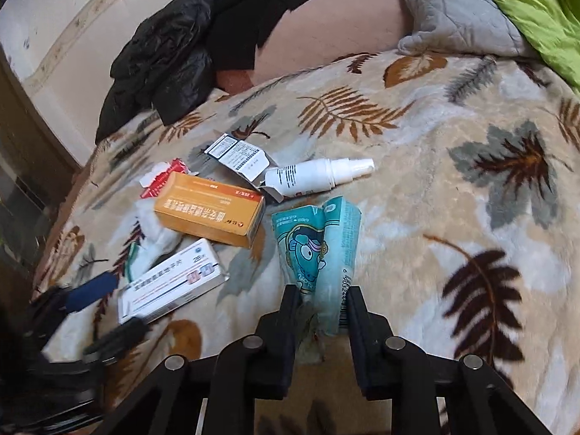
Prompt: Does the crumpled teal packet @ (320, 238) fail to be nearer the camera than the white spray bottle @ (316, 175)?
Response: no

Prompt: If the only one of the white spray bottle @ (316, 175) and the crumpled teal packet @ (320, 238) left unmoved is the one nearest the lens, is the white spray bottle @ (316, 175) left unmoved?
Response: no

